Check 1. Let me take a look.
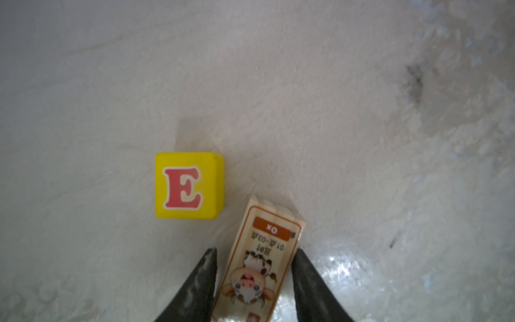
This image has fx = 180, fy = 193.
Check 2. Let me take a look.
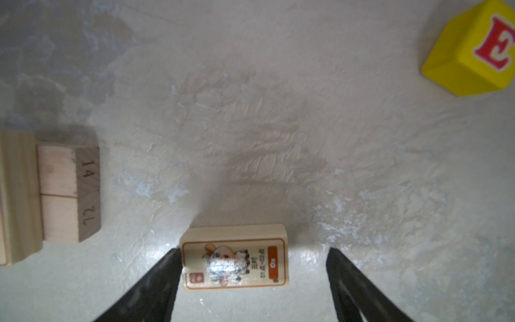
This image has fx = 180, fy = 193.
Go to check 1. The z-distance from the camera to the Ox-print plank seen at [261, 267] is 3.4 in.
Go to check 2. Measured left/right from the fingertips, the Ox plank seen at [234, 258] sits 0.4 in left.
